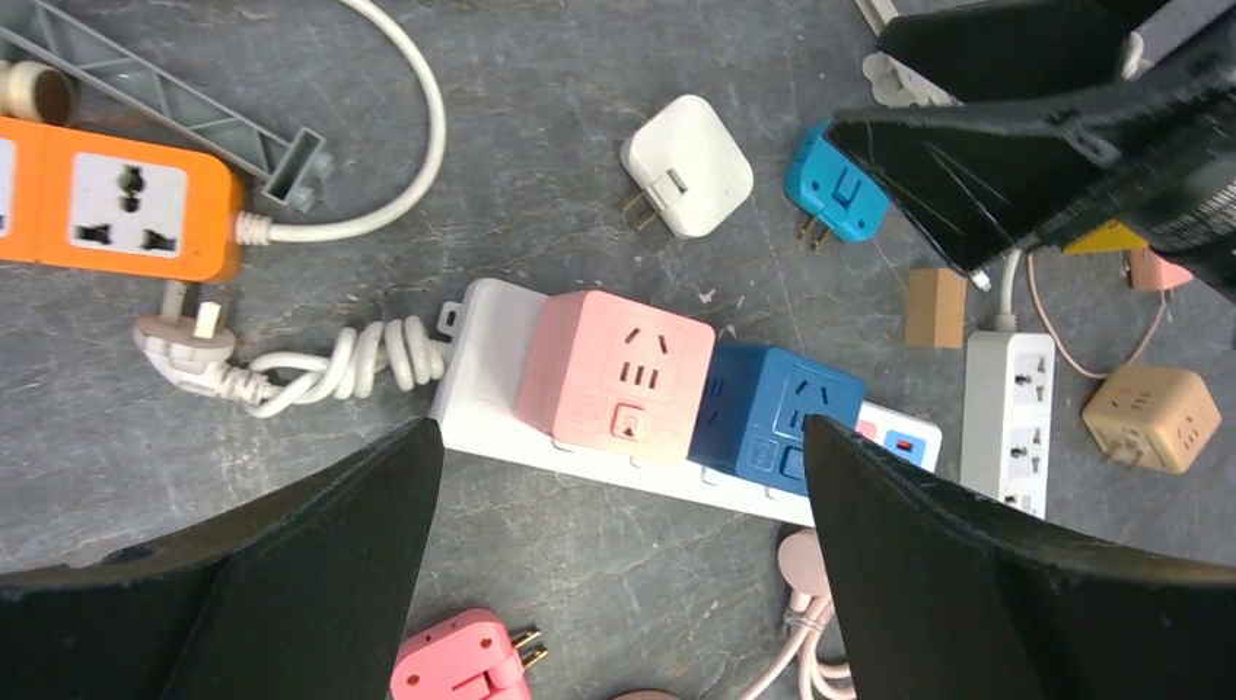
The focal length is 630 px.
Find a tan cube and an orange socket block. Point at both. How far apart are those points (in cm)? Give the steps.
Tan cube: pixel (1152, 419), depth ≈ 44.6 cm
Orange socket block: pixel (117, 204), depth ≈ 22.7 cm
Offset in the image plane ≈ 56.9 cm
Depth offset = 44.6 - 22.7 = 21.9 cm
Distance = √(offset in the image plane² + depth offset²) = √(56.9² + 21.9²) = 61.0 cm
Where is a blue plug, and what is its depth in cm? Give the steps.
Position in the image: (770, 387)
Edges: (756, 481), (795, 353)
Size in pixels = √((795 - 756)² + (481 - 353)²) = 134 px
True size ≈ 5.8 cm
Distance from the camera = focal length × true size / size in pixels = 630 × 5.8 / 134 = 27.3 cm
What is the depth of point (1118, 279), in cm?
50.2
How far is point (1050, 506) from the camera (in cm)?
48.4
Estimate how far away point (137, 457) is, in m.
0.259
